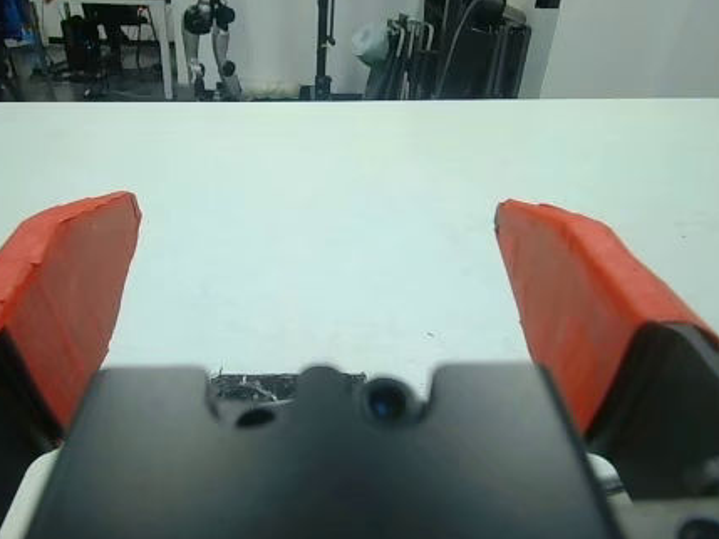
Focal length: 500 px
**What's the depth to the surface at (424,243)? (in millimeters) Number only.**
332

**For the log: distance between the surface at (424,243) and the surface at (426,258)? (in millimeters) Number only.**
22

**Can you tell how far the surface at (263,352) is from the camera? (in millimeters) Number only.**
216

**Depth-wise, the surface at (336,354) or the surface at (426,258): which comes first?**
surface at (336,354)

